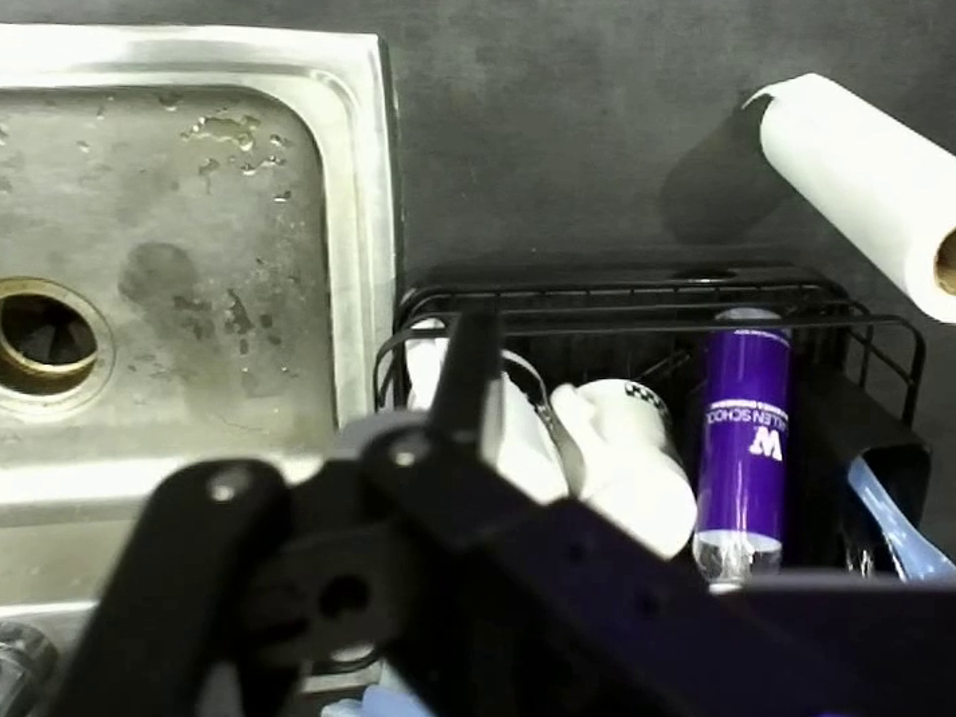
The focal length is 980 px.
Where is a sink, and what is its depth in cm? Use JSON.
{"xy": [365, 216], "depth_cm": 59.0}
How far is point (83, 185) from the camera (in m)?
0.69
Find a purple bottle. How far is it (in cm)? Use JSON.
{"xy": [746, 445], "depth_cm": 53.1}
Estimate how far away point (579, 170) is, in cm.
60.5
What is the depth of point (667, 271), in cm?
63.9
